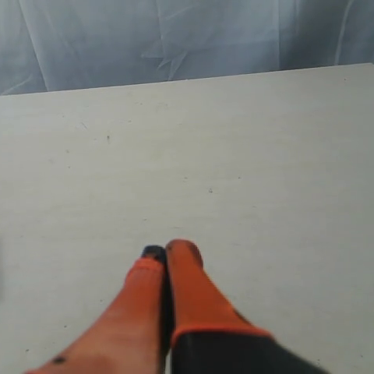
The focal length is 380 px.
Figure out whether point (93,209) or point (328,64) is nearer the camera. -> Point (93,209) is nearer.
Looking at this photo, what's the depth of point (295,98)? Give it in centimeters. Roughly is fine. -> 59 cm from the camera.
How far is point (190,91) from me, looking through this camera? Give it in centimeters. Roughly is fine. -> Approximately 64 cm.
